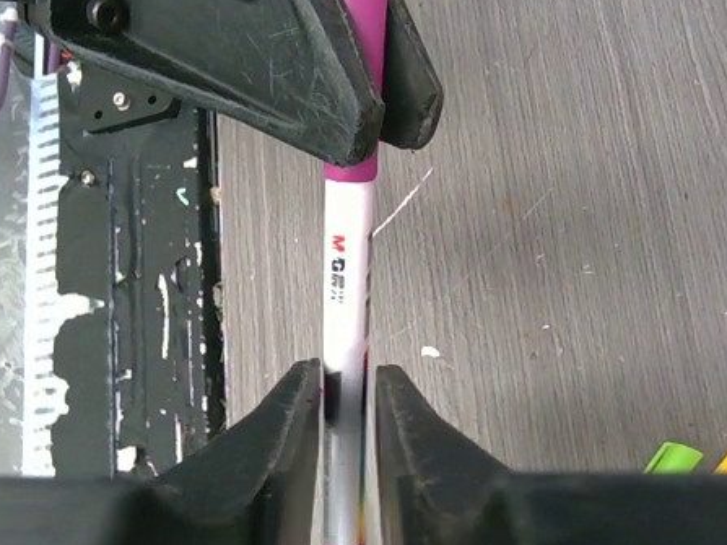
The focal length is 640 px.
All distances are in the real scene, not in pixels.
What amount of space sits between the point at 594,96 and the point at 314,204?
0.155 m

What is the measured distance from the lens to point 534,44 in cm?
34.0

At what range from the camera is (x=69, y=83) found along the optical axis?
0.428 metres

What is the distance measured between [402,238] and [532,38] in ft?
0.412

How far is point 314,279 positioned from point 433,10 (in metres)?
0.164

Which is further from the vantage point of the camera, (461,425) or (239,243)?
(239,243)

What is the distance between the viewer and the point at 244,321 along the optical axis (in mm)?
354

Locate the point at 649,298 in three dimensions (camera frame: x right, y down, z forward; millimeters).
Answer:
(132, 12, 295)

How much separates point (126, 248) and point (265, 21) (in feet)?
0.979

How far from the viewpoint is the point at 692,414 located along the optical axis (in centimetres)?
27.9

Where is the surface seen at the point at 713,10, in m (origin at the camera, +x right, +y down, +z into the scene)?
(0.171, -0.128, 0.317)

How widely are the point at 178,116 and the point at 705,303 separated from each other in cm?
31.1

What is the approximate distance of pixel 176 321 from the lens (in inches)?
14.43

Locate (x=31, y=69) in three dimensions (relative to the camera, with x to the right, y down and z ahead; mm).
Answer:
(-230, -141, 444)

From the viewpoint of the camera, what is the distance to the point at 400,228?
33.9cm

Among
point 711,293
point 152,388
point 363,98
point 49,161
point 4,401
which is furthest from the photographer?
point 49,161

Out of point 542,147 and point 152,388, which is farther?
point 152,388

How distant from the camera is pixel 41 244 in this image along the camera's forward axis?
40.6 cm

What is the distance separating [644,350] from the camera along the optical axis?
291mm

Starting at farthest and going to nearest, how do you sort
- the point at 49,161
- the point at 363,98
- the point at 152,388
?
the point at 49,161 > the point at 152,388 > the point at 363,98

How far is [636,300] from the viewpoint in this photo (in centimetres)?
29.7

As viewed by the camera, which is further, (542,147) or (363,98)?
(542,147)
